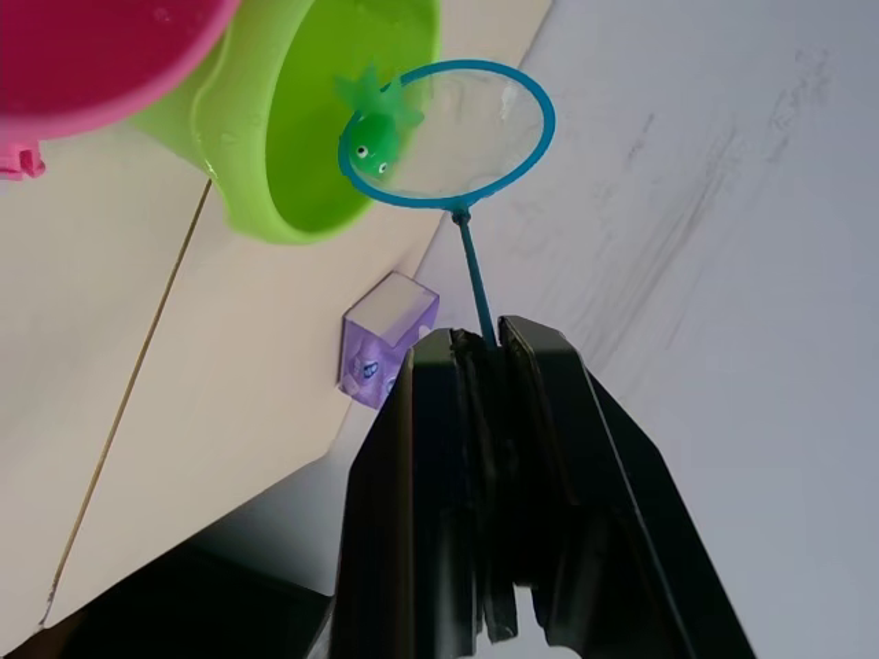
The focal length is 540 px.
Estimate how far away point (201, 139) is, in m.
0.158
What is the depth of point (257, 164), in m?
0.164
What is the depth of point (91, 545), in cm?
37.1
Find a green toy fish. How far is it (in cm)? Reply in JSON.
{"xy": [386, 116], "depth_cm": 21.6}
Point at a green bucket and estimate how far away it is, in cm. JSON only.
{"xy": [257, 117], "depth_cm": 15.3}
